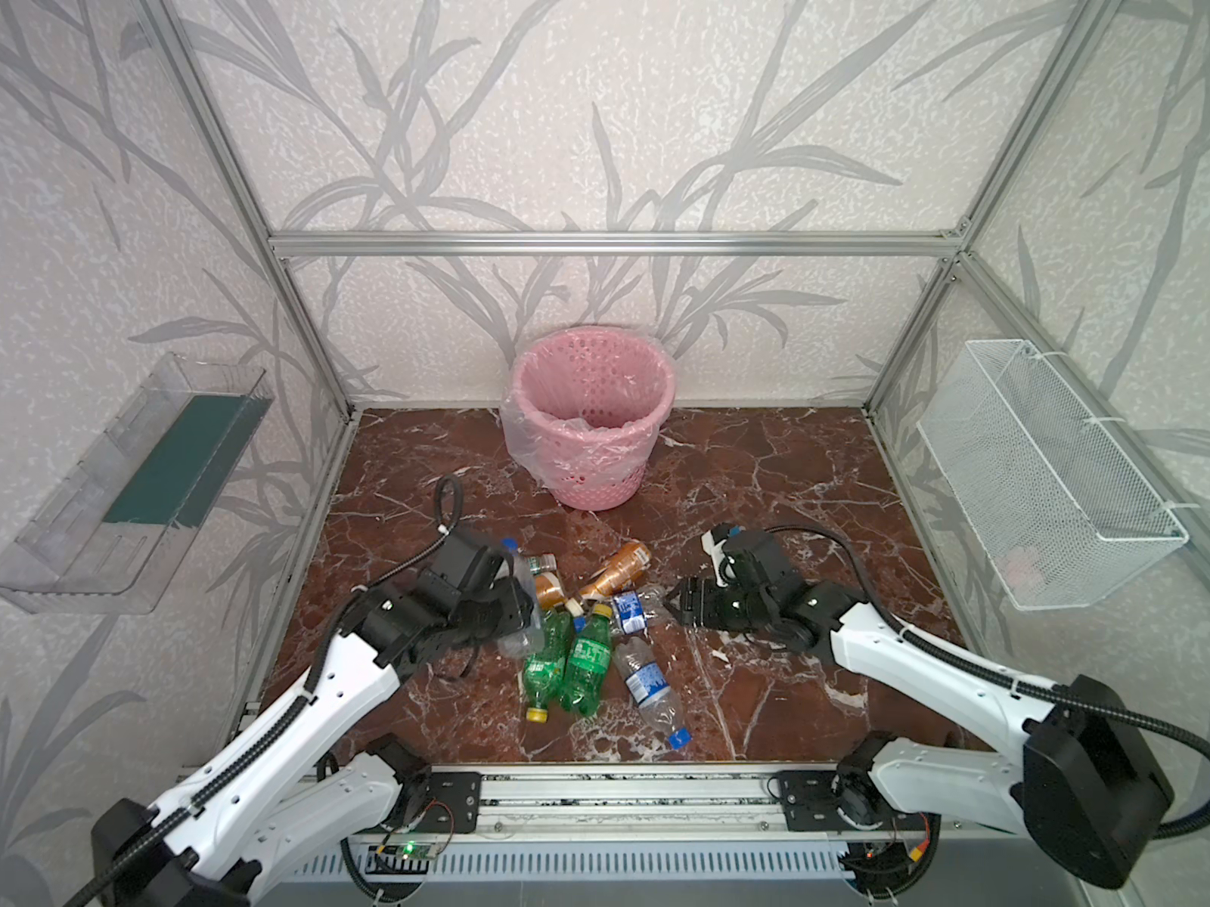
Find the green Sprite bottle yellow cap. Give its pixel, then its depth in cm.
(590, 651), 82.4 cm
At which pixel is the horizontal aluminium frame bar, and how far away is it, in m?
(279, 244), 0.963 m
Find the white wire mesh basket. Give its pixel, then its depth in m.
(1057, 528), 0.782 m
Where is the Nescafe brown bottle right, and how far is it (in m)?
(624, 568), 0.929 m
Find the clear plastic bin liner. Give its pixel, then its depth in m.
(585, 407), 1.118 m
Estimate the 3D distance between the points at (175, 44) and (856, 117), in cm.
96.0
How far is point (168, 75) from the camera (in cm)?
75.7
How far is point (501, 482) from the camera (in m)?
1.107
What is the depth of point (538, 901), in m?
0.685
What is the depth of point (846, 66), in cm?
79.4
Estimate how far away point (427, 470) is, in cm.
113.4
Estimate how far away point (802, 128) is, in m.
0.858
